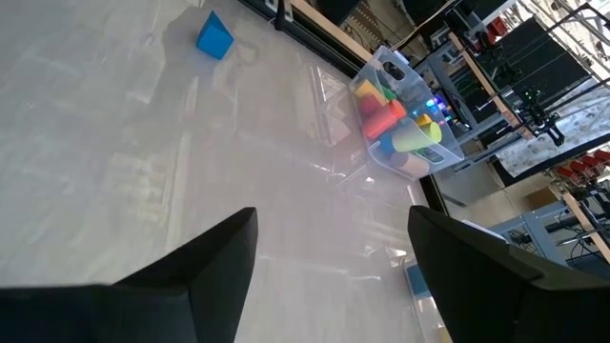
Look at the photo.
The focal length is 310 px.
Input: Edge to edge, how wide is the blue block at [214, 39]? Reply in plain English.
Output: roughly 32 millimeters
